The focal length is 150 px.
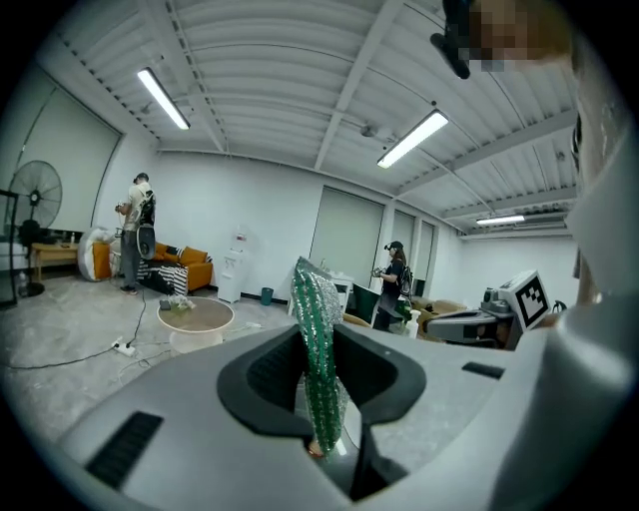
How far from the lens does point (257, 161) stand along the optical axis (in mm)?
2720

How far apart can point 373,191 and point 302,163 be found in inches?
68.82

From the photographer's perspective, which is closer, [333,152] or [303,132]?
[303,132]

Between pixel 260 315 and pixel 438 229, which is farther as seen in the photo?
pixel 438 229

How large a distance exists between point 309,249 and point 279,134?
2175 millimetres

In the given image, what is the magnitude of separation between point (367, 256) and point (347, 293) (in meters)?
1.161

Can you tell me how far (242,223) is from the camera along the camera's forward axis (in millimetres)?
2700

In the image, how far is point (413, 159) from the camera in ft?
6.756

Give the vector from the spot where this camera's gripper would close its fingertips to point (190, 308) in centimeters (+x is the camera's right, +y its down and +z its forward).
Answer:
(-101.1, 39.2, 83.3)

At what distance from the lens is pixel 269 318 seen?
2103 millimetres

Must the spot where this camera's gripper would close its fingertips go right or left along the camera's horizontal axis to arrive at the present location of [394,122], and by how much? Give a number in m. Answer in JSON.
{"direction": "right", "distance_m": 0.999}

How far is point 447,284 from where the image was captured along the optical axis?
372.1 centimetres

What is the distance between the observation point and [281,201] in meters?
2.850

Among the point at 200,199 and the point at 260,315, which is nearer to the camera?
the point at 260,315

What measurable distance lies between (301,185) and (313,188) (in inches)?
10.02

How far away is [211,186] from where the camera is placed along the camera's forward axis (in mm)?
2546

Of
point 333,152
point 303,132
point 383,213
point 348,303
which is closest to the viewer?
point 303,132

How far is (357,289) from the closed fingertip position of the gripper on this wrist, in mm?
2934

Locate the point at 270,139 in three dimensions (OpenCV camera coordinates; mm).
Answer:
(-847, -2054, 2276)

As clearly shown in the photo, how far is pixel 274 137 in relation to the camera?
2.216 meters

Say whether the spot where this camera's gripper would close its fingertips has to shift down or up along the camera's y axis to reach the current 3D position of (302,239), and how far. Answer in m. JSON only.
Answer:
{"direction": "up", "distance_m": 0.326}

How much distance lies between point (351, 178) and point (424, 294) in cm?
377.1

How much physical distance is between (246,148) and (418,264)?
5.019 metres

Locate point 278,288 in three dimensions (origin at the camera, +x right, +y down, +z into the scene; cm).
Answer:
(-75.8, 70.4, 283.1)

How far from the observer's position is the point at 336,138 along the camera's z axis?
2057mm

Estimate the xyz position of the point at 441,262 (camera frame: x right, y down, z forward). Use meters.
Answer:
(3.646, 0.299, 3.669)

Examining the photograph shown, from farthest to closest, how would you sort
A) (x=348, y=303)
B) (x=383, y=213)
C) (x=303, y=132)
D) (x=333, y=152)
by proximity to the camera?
(x=383, y=213), (x=348, y=303), (x=333, y=152), (x=303, y=132)
